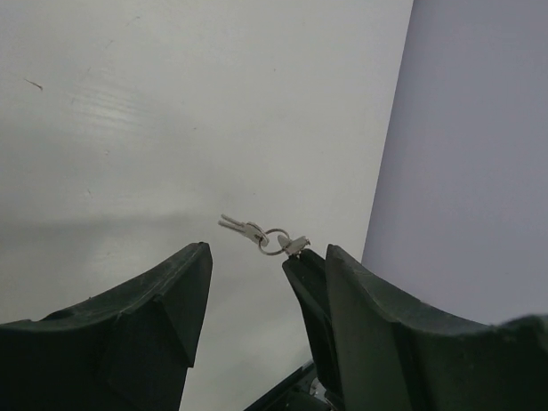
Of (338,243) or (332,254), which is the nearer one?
(332,254)

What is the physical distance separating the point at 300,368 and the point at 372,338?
50.2 cm

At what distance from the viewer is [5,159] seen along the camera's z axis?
6.59 inches

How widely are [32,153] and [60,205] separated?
31mm

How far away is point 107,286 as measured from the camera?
0.738ft

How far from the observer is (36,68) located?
17.1 cm

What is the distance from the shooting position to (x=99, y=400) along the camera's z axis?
0.066 m

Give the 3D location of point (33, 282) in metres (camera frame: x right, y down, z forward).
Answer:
(-0.130, 0.042, 0.187)

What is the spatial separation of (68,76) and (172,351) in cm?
15.9

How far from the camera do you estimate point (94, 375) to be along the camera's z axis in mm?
60

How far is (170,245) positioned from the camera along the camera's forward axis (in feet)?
0.866

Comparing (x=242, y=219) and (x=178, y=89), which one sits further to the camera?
(x=242, y=219)

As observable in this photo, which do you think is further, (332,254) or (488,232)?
(488,232)

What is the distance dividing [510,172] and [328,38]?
1.374 feet

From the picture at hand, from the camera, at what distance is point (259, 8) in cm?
29.8

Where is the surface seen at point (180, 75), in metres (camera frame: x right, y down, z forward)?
(-0.065, -0.090, 0.243)

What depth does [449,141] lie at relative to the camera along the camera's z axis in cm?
65.3

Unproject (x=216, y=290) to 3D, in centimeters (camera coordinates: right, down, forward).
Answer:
(-5.3, 7.8, 32.1)

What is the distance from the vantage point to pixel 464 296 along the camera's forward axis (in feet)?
2.061

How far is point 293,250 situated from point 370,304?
0.119 metres

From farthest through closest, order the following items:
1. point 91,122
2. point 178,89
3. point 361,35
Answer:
point 361,35 → point 178,89 → point 91,122

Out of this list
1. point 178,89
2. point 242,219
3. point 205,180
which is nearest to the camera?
point 178,89

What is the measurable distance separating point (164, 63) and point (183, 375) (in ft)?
0.640
